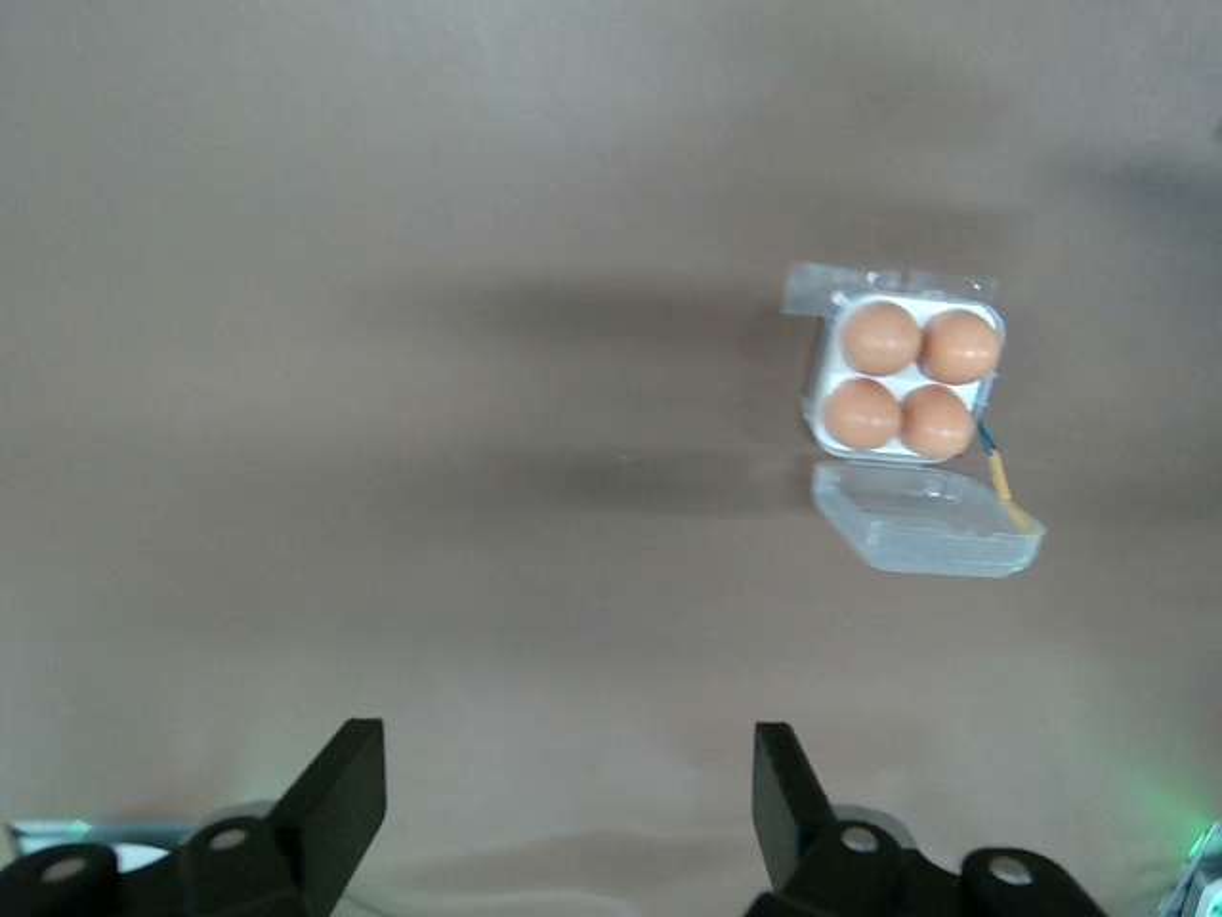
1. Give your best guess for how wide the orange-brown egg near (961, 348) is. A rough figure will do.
4 cm
